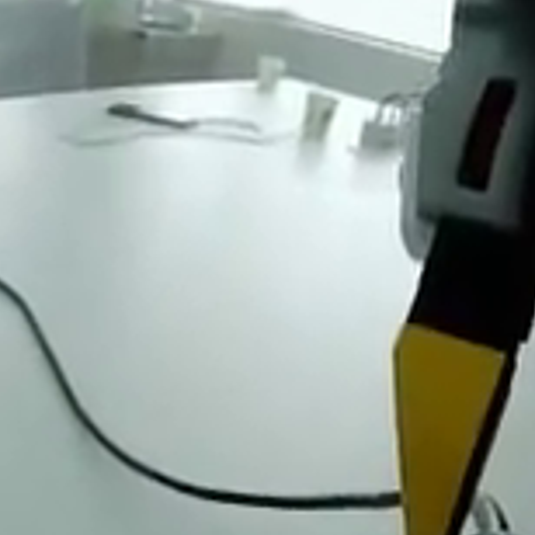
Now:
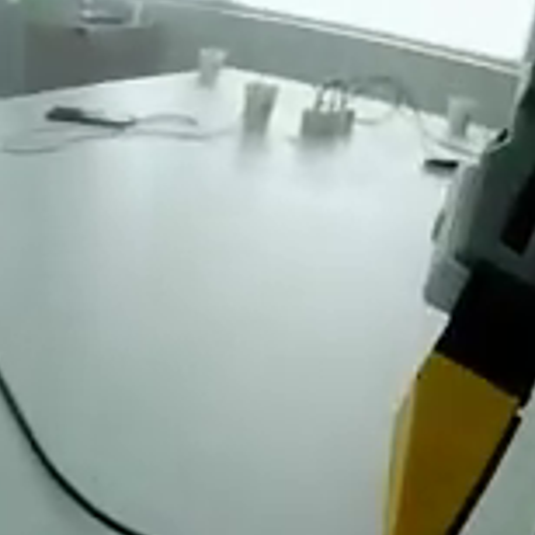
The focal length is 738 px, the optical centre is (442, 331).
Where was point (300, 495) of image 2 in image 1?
[354, 482]
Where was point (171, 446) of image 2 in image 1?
[224, 426]
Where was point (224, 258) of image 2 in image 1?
[281, 253]
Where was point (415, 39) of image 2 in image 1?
hidden
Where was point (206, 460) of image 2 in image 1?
[259, 442]
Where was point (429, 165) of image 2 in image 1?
hidden
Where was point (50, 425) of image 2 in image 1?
[99, 397]
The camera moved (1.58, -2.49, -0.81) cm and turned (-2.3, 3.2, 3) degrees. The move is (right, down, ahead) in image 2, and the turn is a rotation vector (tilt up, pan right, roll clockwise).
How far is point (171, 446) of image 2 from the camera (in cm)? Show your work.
Match in image 1: (224, 426)
Lens distortion: too large to triangulate
Estimated depth ~ 46.0 cm
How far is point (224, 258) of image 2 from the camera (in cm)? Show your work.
Match in image 1: (281, 253)
Lens distortion: too large to triangulate
Estimated depth ~ 76.5 cm
